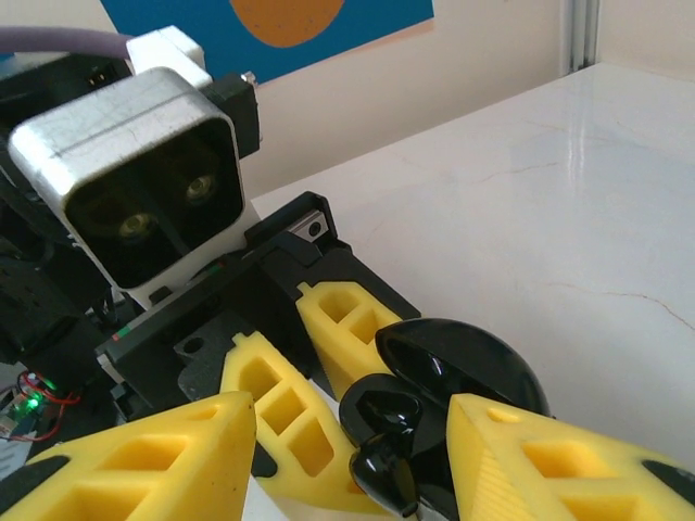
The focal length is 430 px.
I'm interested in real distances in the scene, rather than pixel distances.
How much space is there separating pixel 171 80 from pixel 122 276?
0.160ft

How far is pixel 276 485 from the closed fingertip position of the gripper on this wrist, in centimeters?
2.8

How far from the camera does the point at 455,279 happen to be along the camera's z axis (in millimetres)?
374

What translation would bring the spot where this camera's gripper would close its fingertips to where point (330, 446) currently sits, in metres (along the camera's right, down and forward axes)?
(-0.005, 0.014, 0.016)

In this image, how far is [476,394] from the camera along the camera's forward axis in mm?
93

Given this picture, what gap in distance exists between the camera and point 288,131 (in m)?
0.65

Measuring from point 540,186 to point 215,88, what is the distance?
0.41 meters

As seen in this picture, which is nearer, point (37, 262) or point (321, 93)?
point (37, 262)

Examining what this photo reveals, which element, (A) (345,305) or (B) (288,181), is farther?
(B) (288,181)

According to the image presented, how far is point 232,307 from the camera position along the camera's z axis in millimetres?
140

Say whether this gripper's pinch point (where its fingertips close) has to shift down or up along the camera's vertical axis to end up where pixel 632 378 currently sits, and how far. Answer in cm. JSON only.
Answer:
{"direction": "down", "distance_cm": 4.1}

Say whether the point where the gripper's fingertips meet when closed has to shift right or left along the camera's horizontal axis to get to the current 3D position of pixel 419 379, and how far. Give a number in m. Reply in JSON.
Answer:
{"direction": "right", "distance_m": 0.017}

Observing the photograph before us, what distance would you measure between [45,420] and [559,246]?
0.48 metres

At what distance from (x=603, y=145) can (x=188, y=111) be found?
0.50 m

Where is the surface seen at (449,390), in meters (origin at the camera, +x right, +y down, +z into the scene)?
(0.025, 0.031, 0.100)

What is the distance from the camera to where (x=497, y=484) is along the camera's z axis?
0.212ft

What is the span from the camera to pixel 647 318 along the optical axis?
29.2cm

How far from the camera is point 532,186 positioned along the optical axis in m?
0.45

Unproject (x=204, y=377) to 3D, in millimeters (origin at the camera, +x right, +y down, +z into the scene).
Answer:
(-38, 32, 116)

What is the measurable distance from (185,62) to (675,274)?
35.6 centimetres

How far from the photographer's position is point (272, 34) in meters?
0.57

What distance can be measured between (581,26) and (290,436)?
791mm

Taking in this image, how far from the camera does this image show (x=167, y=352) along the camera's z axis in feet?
0.43

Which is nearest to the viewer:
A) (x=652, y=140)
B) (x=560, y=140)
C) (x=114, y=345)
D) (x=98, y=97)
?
(x=98, y=97)

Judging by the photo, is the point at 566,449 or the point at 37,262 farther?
the point at 37,262

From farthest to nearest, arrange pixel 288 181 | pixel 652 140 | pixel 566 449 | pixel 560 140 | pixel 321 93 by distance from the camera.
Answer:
pixel 288 181
pixel 321 93
pixel 560 140
pixel 652 140
pixel 566 449

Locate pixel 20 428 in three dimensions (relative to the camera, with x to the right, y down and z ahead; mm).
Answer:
(-289, 151, 376)
